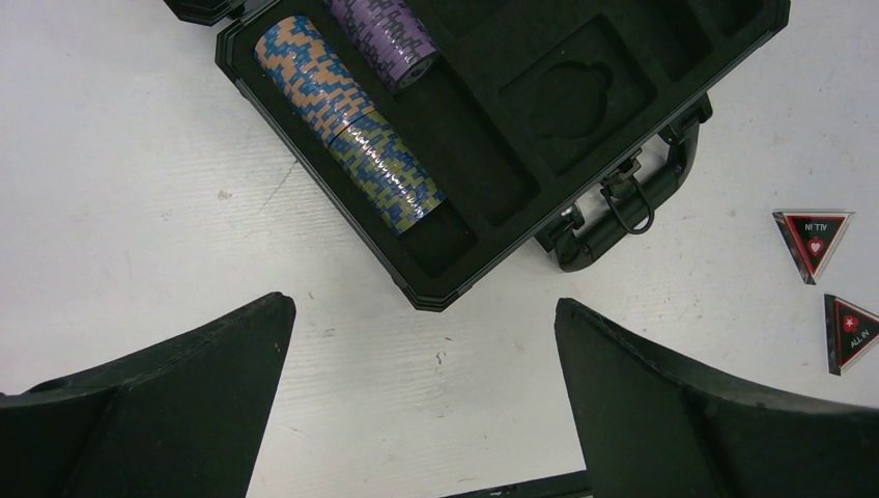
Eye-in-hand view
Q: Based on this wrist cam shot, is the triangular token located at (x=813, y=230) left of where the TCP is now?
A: no
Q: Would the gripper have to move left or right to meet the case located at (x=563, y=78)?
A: Measured against the claw, the case located at (x=563, y=78) lies right.
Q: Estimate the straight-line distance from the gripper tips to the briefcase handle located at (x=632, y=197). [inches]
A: The distance separating the briefcase handle located at (x=632, y=197) from the fingertips is 9.5 in.
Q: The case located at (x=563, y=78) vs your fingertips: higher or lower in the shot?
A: The case located at (x=563, y=78) is higher in the shot.
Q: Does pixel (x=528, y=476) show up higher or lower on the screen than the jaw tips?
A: In the image, pixel (x=528, y=476) appears lower than the jaw tips.
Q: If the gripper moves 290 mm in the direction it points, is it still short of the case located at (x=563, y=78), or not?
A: no
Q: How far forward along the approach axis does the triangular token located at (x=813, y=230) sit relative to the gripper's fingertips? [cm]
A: The approach-axis offset between the TCP and the triangular token located at (x=813, y=230) is 17.4 cm.
